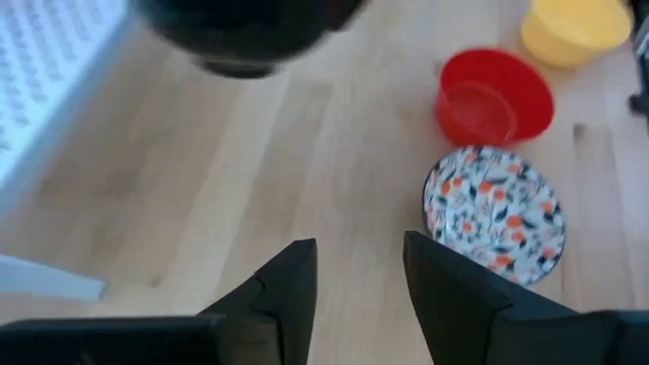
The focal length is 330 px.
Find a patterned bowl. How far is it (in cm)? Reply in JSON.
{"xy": [492, 208], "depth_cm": 31.2}
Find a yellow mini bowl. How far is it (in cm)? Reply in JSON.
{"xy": [586, 30], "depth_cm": 41.8}
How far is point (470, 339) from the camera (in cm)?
6.6
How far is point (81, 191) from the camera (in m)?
0.299
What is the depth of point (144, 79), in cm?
35.2
